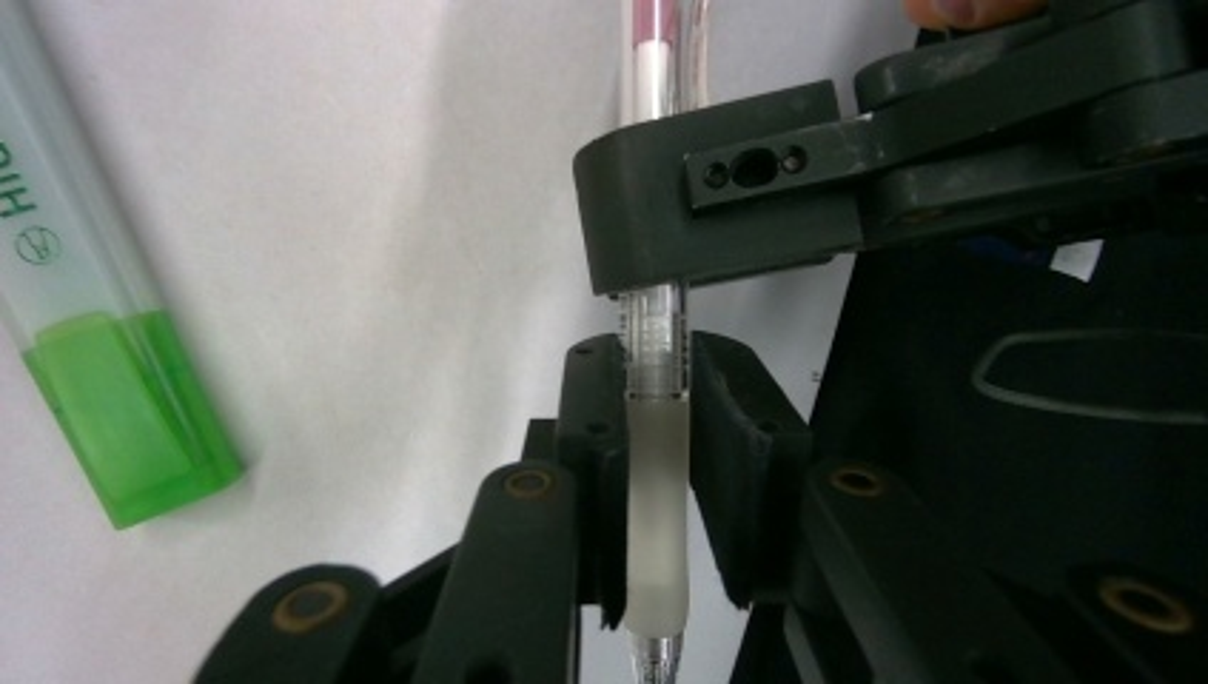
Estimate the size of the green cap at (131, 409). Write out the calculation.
True span ≈ 4.0 cm
Edge pixels: (86, 318), (178, 502)
Span in the image = √((178 − 86)² + (502 − 318)²) = 206 px
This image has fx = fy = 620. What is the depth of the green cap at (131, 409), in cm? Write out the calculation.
Distance from the camera = focal length × true span ÷ span in the image = 620 × 4.0 ÷ 206 = 12.0 cm
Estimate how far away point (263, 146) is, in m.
0.14
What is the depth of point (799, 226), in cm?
7.1
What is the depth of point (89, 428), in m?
0.12
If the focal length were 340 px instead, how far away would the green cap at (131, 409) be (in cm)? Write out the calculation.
Distance from the camera = focal length × true span ÷ span in the image = 340 × 4.0 ÷ 206 = 6.6 cm
